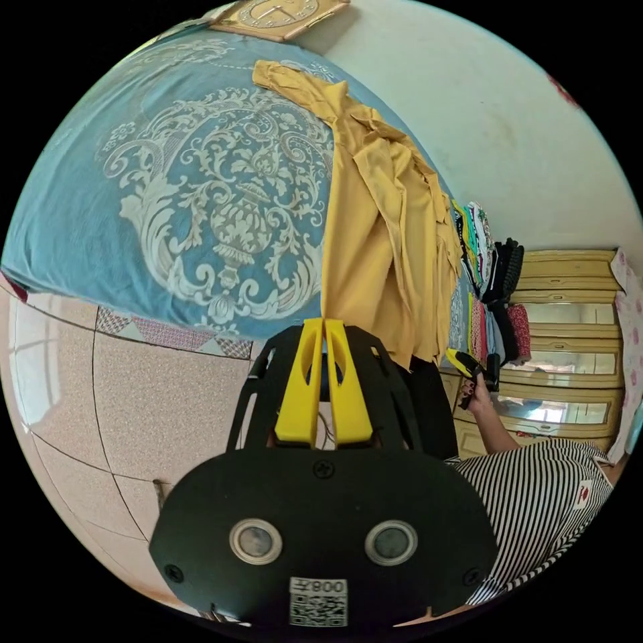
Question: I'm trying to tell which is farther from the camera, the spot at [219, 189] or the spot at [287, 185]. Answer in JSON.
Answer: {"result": "spot at [287, 185]"}

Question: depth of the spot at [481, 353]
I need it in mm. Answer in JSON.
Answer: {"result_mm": 937}

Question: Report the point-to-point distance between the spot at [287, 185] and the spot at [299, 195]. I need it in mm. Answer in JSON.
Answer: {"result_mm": 23}

